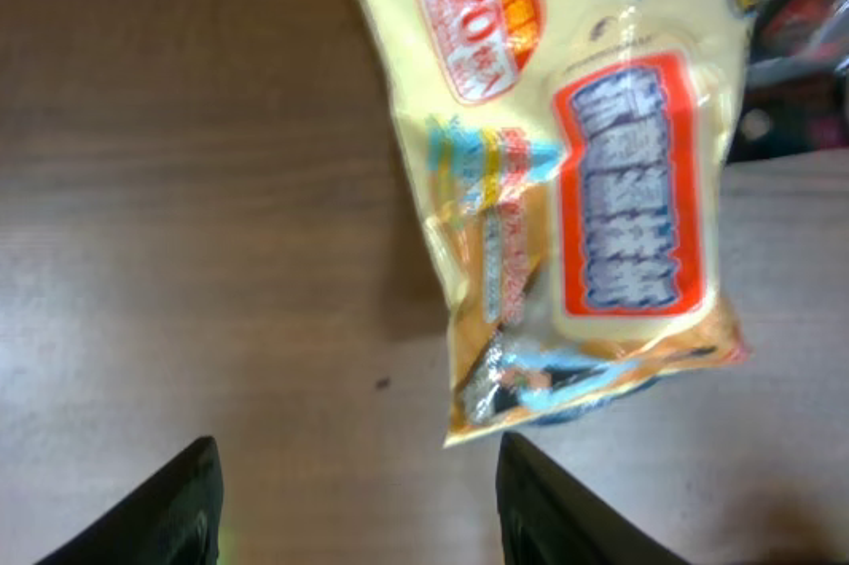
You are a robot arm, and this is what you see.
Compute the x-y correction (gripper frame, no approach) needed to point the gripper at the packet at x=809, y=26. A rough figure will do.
Right by 14 cm and up by 7 cm.
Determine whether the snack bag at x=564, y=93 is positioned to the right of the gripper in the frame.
Yes.
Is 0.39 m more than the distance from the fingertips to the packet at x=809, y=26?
Yes.
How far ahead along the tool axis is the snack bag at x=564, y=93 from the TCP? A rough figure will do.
10 cm.
